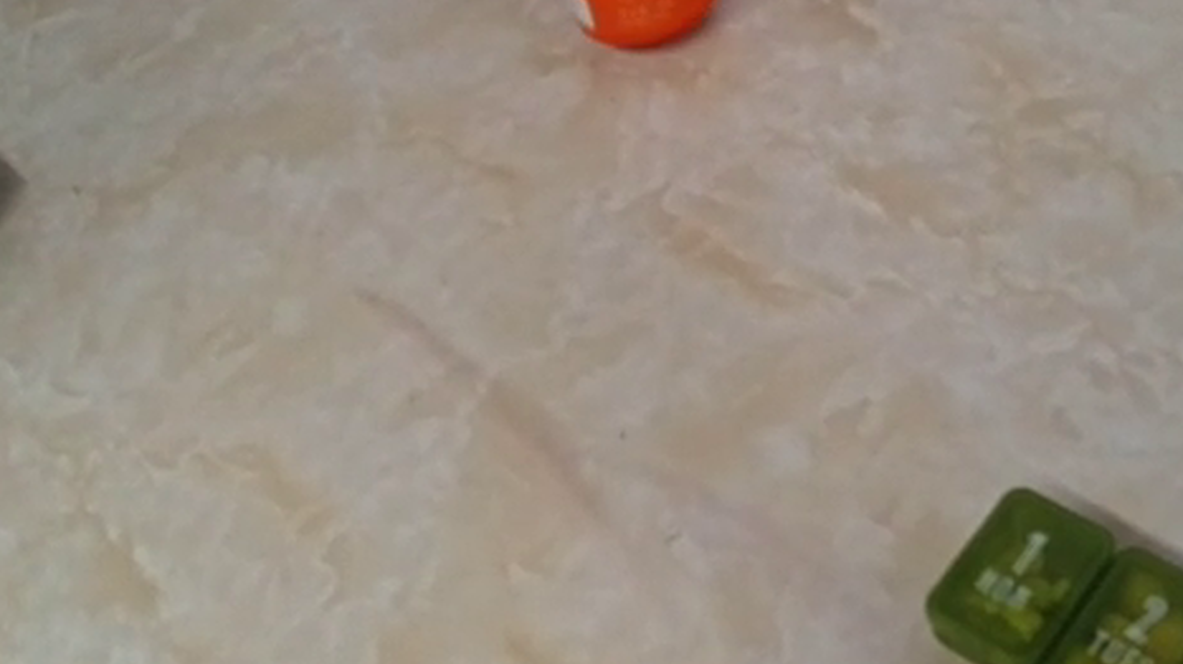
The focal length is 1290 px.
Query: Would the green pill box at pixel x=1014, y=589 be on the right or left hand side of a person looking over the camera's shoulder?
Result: Right
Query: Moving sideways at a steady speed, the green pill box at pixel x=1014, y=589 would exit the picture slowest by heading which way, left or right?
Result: Left
